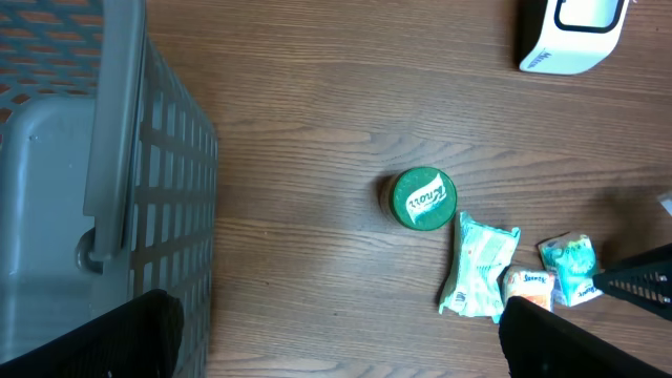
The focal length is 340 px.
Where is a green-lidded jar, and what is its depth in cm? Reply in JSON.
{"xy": [418, 195], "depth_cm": 33.6}
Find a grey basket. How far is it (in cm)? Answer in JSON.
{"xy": [108, 140], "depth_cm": 14.8}
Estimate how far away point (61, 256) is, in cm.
38.6
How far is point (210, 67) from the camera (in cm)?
42.5
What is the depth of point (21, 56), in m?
0.285
